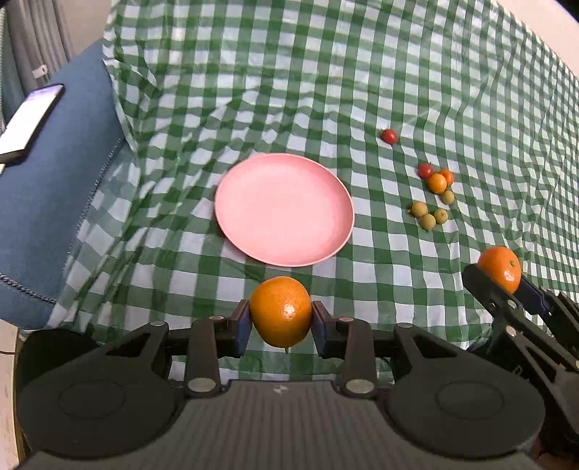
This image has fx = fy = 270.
(1) From the camera, how far is the blue cushion (inches)?
Solution: approximately 11.5 inches
(2) From the camera, how far is the pink plate (inches)?
Solution: approximately 15.5 inches
(3) From the camera, how far is the green checked cloth (inches)?
Solution: approximately 19.4 inches
